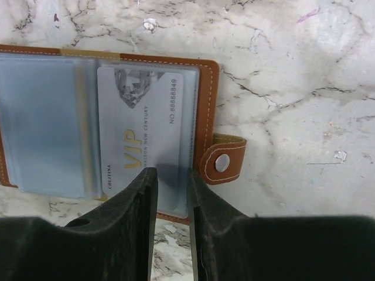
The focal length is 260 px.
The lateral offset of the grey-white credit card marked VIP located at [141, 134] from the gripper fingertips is two centimetres left.
